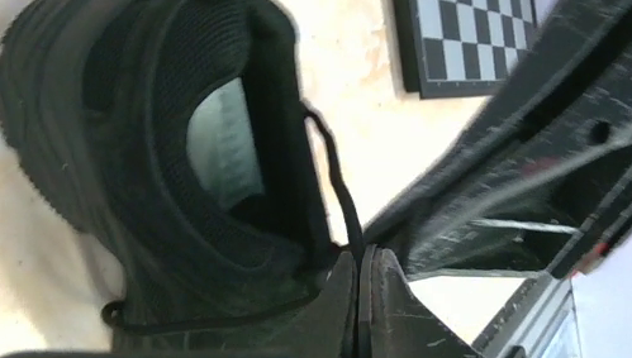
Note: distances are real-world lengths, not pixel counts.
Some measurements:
The point at column 438, row 38 to the point at column 405, row 101, how far?
approximately 6.5 centimetres
Can you tell how far the point at column 67, row 158 is from the camera?
approximately 21.4 centimetres
Please tell me the depth of the point at column 288, row 185 as seen from the camera.
approximately 23.0 centimetres
Nearer to camera: the point at column 15, row 328, or the point at column 391, row 153?
the point at column 15, row 328
please estimate depth for the point at column 405, row 101
approximately 45.9 centimetres
Need to know if the point at column 438, row 38 is further from the camera than the point at column 551, row 58. True or false?
true
Determine the distance from the point at column 391, row 153 to the point at column 551, row 58.
approximately 26.7 centimetres
